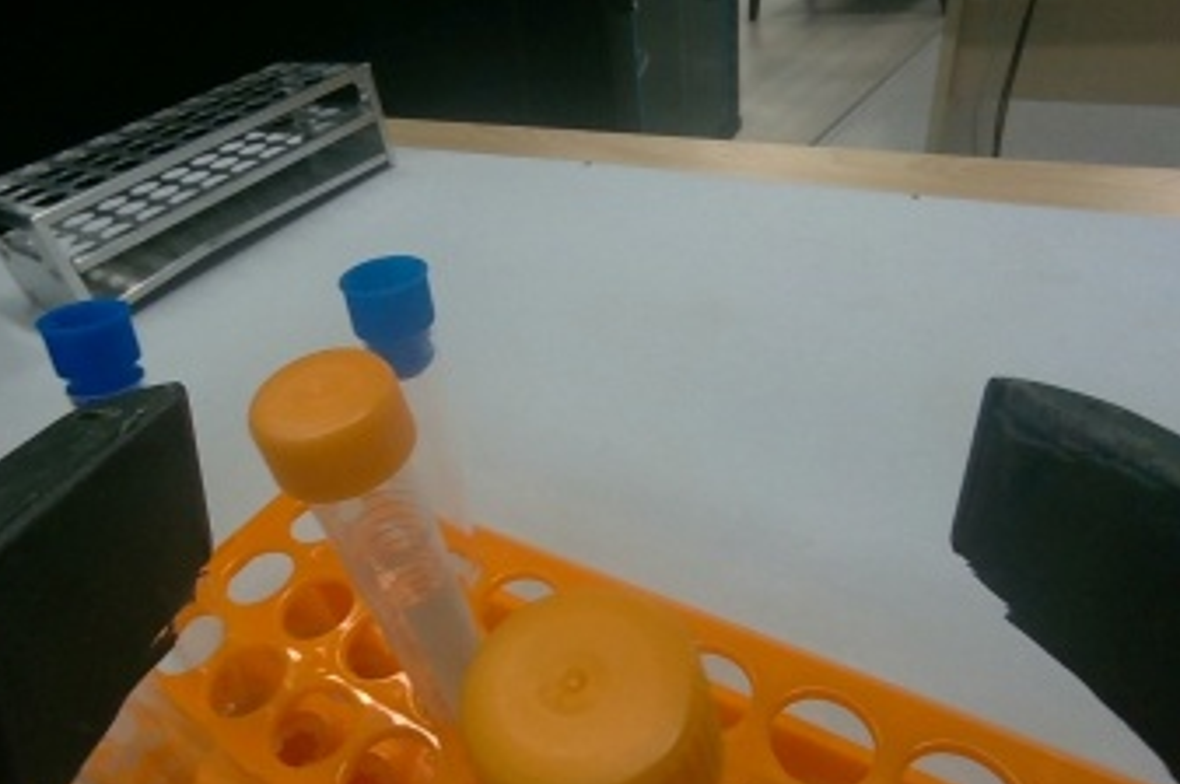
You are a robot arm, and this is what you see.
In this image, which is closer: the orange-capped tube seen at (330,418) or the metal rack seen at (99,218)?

orange-capped tube

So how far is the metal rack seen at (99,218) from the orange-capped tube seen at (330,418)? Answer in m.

0.405

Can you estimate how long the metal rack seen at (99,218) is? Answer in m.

0.255

